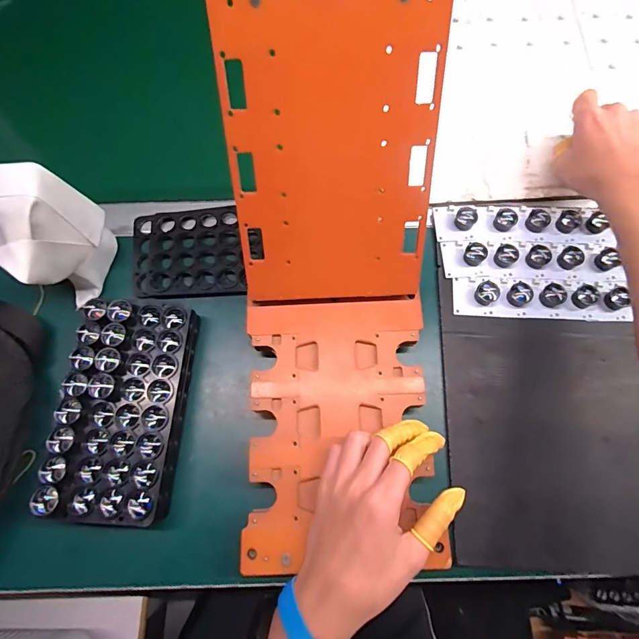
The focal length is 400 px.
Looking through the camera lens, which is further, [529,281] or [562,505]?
[529,281]

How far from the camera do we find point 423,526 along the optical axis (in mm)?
296

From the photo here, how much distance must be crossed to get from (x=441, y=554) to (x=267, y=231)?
303 millimetres

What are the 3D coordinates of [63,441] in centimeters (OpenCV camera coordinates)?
(-21.6, 10.3, 33.5)

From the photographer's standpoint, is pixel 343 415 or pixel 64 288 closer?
pixel 343 415

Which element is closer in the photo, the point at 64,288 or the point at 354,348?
the point at 354,348

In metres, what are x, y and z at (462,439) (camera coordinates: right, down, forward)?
(0.137, 0.115, 0.380)

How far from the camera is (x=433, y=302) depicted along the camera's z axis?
0.422 m

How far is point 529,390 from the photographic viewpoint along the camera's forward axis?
0.396 m

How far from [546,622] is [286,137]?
0.987 meters

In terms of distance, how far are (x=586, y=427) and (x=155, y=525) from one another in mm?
413

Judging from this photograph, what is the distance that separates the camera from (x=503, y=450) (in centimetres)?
38.5

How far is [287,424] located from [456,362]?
17.9cm

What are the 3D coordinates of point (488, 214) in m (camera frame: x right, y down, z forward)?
(0.190, -0.118, 0.446)

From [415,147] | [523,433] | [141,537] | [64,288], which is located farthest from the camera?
[64,288]

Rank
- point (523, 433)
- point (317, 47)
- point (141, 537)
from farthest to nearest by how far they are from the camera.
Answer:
1. point (523, 433)
2. point (141, 537)
3. point (317, 47)

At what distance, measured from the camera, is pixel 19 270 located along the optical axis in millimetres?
339

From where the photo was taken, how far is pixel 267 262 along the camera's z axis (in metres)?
0.355

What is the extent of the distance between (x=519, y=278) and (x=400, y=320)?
149 mm

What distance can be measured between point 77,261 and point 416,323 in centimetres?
33.1

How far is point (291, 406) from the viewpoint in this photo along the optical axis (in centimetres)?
36.1

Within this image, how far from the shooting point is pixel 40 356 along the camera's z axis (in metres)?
0.390

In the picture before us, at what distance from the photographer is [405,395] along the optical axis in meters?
0.363
